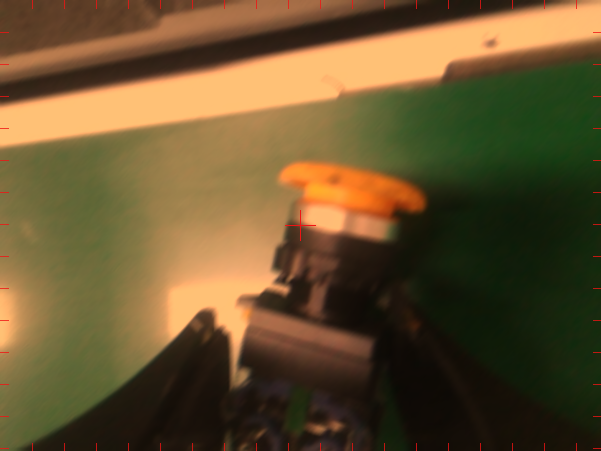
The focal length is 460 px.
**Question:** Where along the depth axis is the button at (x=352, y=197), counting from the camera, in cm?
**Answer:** About 9.9 cm

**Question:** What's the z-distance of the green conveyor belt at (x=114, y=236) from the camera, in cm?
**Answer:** About 16.1 cm

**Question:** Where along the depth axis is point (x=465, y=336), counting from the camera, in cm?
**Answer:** About 13.7 cm

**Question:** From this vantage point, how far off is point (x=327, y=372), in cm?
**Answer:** About 9.0 cm

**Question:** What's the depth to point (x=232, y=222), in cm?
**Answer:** About 15.3 cm

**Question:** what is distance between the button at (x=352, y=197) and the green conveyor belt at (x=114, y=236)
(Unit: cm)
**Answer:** About 9.8 cm

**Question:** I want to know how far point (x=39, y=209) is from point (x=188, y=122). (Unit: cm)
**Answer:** About 6.3 cm

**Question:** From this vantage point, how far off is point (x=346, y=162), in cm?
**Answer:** About 14.8 cm

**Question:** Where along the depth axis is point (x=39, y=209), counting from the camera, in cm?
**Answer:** About 16.8 cm

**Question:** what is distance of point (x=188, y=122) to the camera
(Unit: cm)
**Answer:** About 16.0 cm

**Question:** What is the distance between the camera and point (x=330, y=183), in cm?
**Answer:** About 10.0 cm

